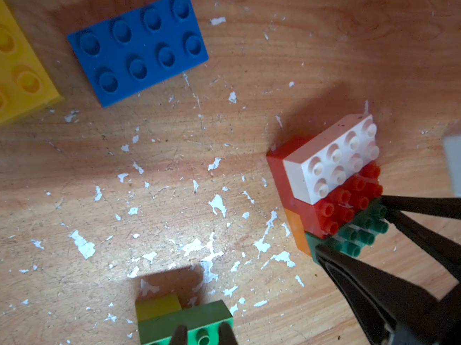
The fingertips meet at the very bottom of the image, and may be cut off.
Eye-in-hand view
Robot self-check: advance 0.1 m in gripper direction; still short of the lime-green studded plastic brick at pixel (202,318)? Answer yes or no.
No
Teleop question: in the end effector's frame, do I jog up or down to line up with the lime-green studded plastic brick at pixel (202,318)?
Down
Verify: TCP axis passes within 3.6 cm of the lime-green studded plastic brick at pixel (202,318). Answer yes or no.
No
